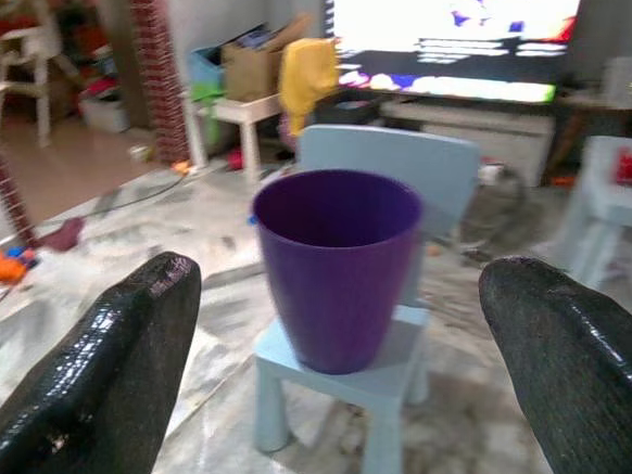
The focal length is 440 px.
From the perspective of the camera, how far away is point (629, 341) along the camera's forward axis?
0.065 meters

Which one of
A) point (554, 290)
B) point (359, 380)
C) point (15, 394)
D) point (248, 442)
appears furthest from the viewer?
point (248, 442)

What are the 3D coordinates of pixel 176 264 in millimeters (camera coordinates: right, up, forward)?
(-30, -6, 93)

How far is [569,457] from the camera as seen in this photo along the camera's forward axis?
75mm

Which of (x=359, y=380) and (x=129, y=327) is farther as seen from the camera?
(x=359, y=380)

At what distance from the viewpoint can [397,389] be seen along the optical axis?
80.9cm

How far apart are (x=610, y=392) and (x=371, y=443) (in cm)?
88.1

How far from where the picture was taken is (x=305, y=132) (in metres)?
0.959

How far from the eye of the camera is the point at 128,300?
71 mm

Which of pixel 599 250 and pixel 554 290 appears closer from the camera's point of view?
pixel 554 290

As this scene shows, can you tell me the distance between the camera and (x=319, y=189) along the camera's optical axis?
0.863m

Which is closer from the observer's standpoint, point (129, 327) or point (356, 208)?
point (129, 327)

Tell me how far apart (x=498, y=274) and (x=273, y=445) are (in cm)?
99.6

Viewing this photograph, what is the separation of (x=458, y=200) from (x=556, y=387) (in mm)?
851

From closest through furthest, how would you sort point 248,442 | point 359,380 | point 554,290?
point 554,290 → point 359,380 → point 248,442

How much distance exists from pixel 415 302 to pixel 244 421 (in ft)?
1.660

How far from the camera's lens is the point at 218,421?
106.9cm

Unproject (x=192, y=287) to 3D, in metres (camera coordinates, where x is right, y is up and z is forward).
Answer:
(-0.028, -0.011, 0.099)

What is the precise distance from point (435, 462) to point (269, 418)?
37.9 centimetres

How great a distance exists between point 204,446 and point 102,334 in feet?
3.561

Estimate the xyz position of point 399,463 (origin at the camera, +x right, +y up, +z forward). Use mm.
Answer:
(161, -443, 862)

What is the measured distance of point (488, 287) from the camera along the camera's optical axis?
105mm

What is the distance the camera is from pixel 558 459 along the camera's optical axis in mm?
79
